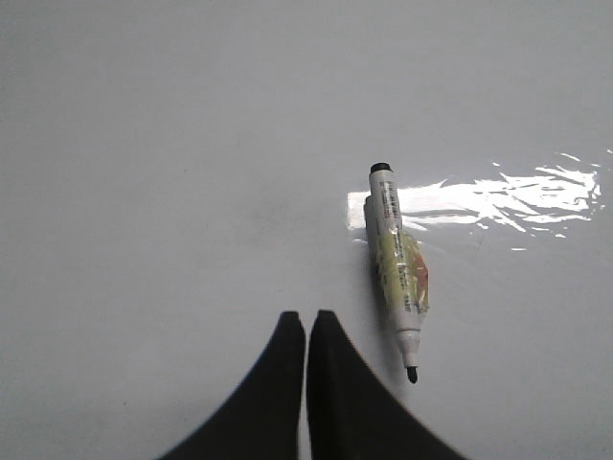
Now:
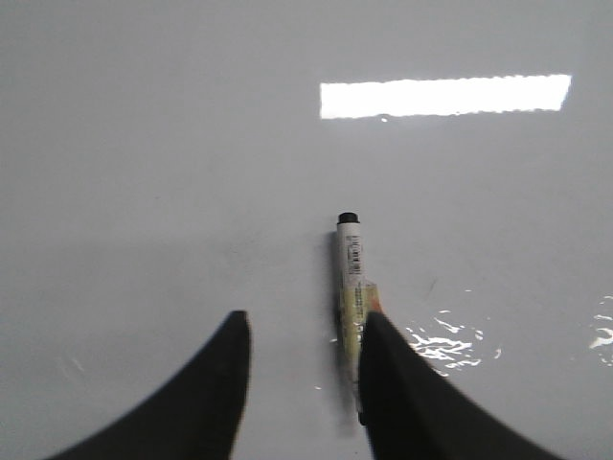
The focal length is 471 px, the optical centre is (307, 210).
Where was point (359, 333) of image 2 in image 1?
[401, 276]
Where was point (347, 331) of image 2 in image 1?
[387, 277]
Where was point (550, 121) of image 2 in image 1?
[576, 83]
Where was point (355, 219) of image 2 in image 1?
[388, 168]
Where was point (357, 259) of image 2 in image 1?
[393, 203]
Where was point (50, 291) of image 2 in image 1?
[71, 260]
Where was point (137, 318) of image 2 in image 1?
[160, 284]
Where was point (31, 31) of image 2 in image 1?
[78, 40]
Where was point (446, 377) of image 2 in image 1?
[510, 338]
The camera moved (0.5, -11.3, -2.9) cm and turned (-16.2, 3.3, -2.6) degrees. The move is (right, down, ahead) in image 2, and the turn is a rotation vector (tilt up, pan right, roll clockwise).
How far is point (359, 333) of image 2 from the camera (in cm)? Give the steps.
Same point in image 1: (401, 276)
Lens distortion: small
Without the rotation = (401, 276) rotated by (16.2, -3.3, 2.6) degrees = (373, 146)
Disparity in y = 146 − 333 = -187 px
Pixels from centre = 146 − 210 = -64 px
Depth = (focal length × move down − pixels from centre × move ahead) / disparity = (471 × (-11.3) − (-64) × (-2.9)) / (-187) = (-5322.3 − 185.6) / (-187) = -5507.9 / (-187) = 29.5 cm
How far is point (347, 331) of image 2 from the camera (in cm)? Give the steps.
Same point in image 1: (387, 277)
Lens distortion: small
Without the rotation = (387, 277) rotated by (16.2, -3.3, 2.6) degrees = (359, 146)
Disparity in y = 146 − 331 = -185 px
Pixels from centre = 146 − 210 = -64 px
Depth = (focal length × move down − pixels from centre × move ahead) / disparity = (471 × (-11.3) − (-64) × (-2.9)) / (-185) = (-5322.3 − 185.6) / (-185) = -5507.9 / (-185) = 29.8 cm
